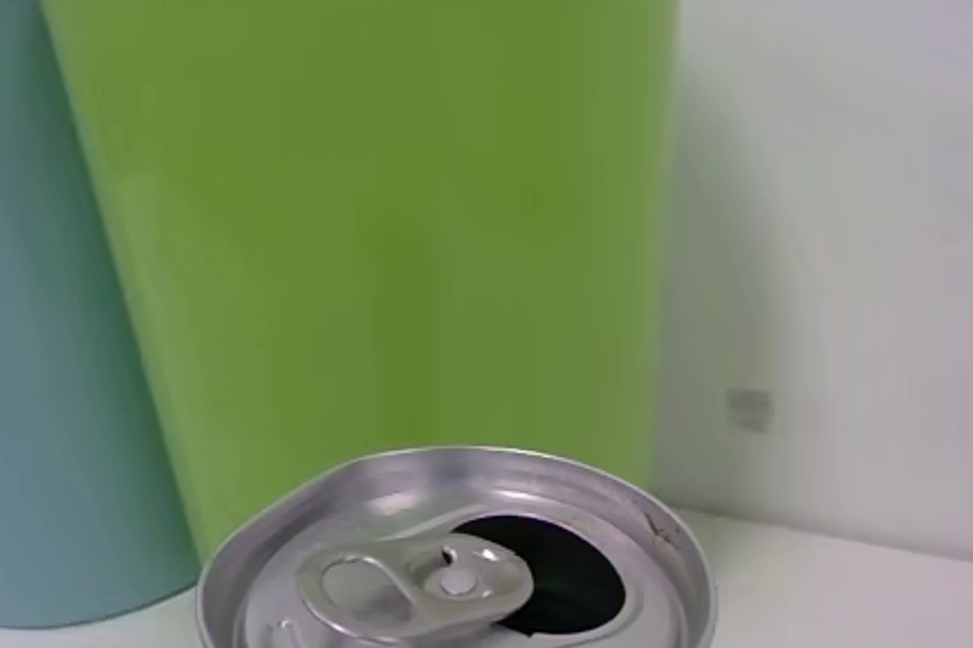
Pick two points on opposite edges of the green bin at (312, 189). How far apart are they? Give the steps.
Actual size ≈ 13.6 cm
Edges: (113, 245), (661, 182)
Size in the image = √((661 - 113)² + (245 - 182)²) = 552 px
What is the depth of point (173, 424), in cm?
24.0
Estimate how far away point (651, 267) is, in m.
0.231
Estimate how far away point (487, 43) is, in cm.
16.9
